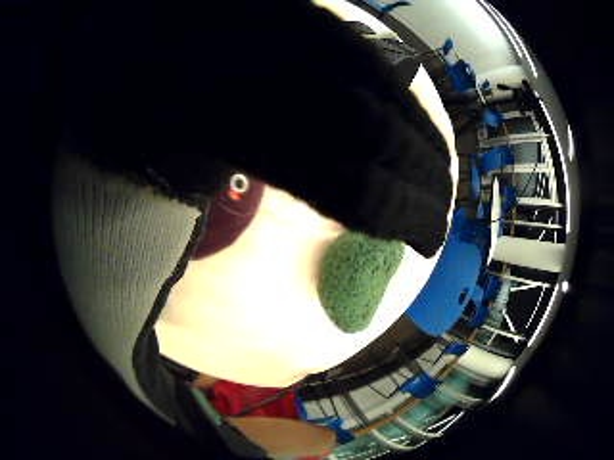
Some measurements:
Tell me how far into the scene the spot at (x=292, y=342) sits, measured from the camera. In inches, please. 8.1
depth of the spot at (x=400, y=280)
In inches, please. 10.6
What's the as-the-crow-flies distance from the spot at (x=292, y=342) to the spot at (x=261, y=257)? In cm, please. 17.3
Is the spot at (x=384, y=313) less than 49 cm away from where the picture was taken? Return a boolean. true
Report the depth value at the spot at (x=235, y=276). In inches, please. 6.4
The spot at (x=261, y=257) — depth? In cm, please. 17.3
